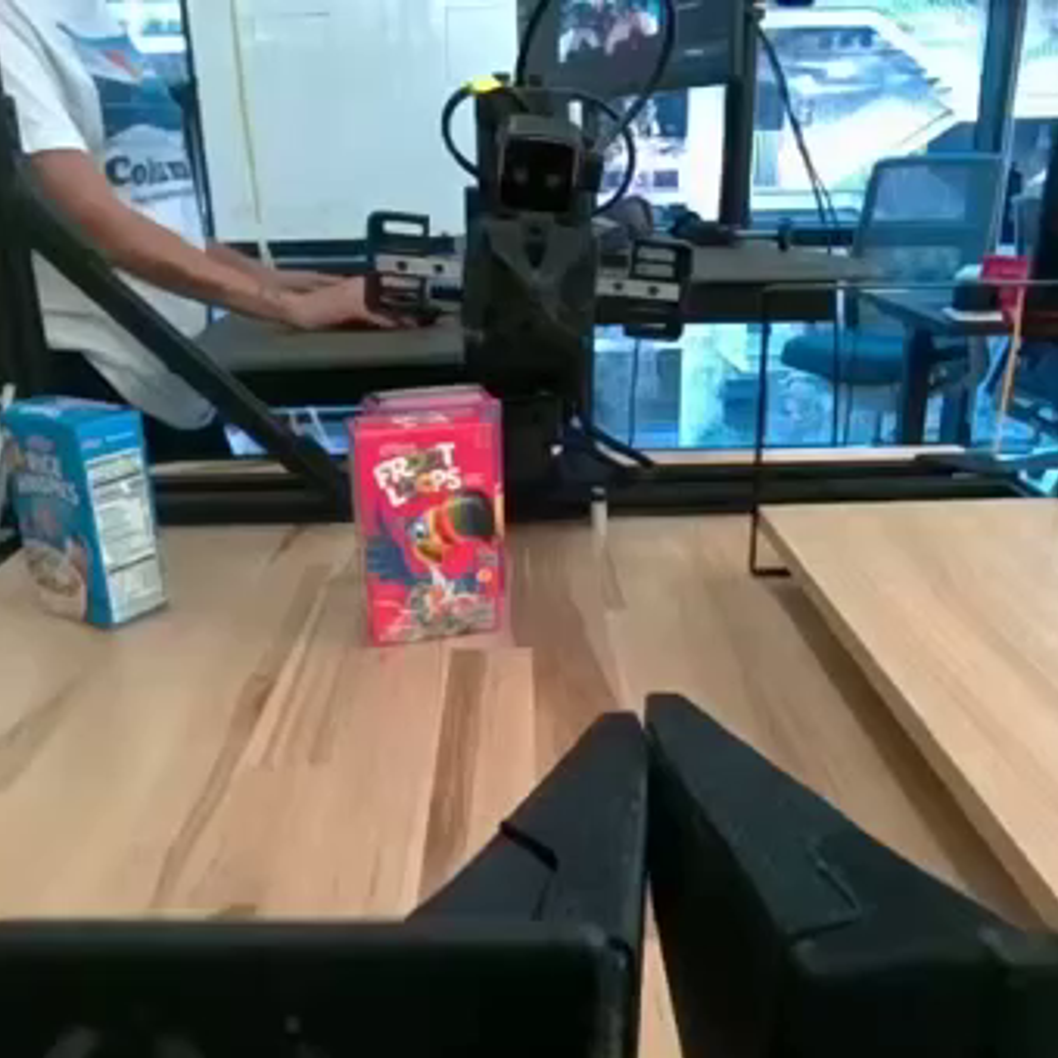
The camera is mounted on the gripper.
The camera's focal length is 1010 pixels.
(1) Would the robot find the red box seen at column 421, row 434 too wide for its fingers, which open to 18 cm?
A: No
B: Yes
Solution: A
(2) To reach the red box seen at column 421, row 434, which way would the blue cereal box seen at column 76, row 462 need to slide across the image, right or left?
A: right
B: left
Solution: A
